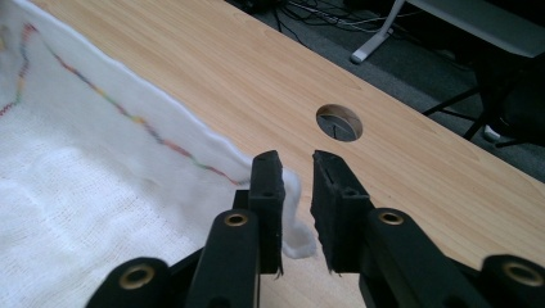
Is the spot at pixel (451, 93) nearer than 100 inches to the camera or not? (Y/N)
Y
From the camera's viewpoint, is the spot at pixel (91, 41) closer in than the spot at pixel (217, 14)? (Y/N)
Y
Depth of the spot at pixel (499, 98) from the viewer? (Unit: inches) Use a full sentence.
The distance between the lens and the spot at pixel (499, 98) is 31.8 inches.
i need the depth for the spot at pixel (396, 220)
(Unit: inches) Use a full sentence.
The depth of the spot at pixel (396, 220) is 2.7 inches.
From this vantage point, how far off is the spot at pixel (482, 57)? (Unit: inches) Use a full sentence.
From the viewpoint of this photo, the spot at pixel (482, 57) is 39.0 inches away.
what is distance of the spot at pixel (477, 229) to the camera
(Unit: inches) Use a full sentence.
In this image, the depth of the spot at pixel (477, 229) is roughly 9.5 inches.
